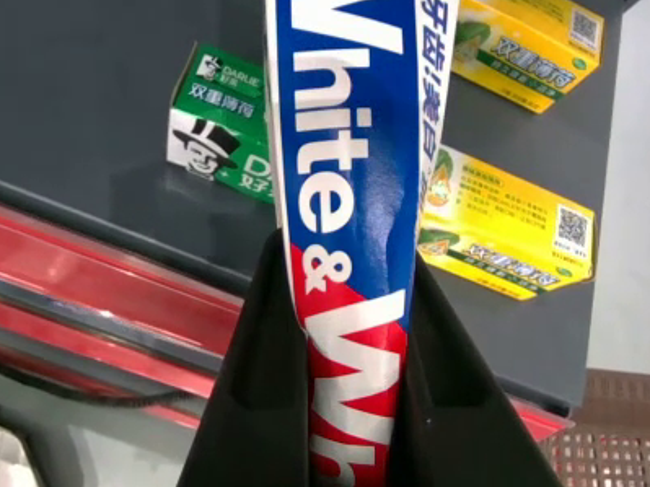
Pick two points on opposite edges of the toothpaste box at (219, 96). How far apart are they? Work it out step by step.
Real span ~ 4.8 cm
Opposite edges: (219, 51), (219, 181)
Span in pixels = 181 - 51 = 130 px
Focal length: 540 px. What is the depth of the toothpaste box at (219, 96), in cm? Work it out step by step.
Depth = focal length * real span / span in pixels = 540 * 4.8 / 130 = 19.9 cm
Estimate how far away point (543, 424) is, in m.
0.22
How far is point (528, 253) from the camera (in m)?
0.19
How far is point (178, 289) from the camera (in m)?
0.20
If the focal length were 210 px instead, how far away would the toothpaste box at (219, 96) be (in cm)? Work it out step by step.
Depth = focal length * real span / span in pixels = 210 * 4.8 / 130 = 7.8 cm
